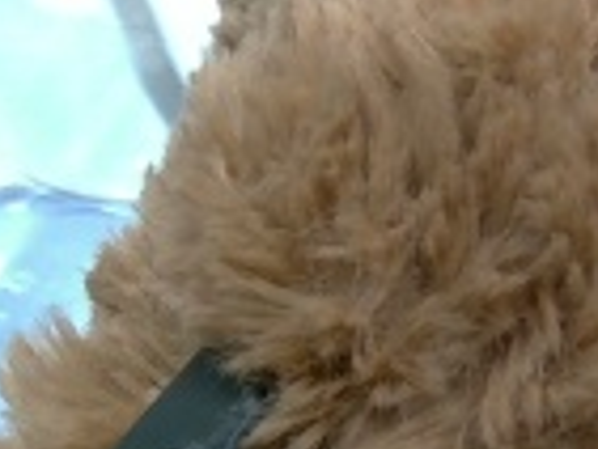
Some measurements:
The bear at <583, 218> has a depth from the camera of 7 centimetres.
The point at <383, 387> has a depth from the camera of 8 centimetres.
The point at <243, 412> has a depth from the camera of 8 centimetres.
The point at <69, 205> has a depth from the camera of 38 centimetres.
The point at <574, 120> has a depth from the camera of 7 centimetres.
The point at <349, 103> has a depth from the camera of 8 centimetres.
